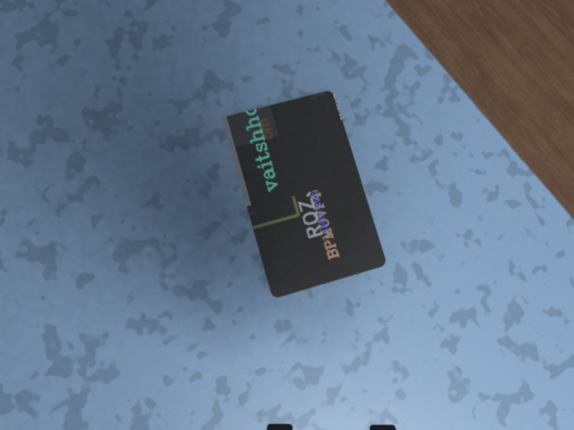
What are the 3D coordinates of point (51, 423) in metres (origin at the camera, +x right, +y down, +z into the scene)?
(-0.097, 0.086, 0.170)

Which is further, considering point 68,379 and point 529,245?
point 529,245

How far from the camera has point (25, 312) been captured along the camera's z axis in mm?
175

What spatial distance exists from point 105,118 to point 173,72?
3.8cm

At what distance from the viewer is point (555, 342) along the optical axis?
188 mm

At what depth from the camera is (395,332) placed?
0.18m

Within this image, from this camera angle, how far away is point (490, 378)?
18.4cm

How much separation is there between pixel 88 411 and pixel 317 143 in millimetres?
152

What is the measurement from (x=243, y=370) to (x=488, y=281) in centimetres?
11.8

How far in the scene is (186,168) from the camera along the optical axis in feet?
0.61

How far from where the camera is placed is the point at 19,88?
0.611 ft

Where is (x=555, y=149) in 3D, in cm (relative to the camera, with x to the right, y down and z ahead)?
(78.8, -19.3, 120.8)

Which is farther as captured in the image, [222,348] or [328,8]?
[328,8]

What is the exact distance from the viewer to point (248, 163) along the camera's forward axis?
0.19 meters

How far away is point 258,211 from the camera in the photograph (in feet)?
0.61

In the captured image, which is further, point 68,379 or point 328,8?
point 328,8

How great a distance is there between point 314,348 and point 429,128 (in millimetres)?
116
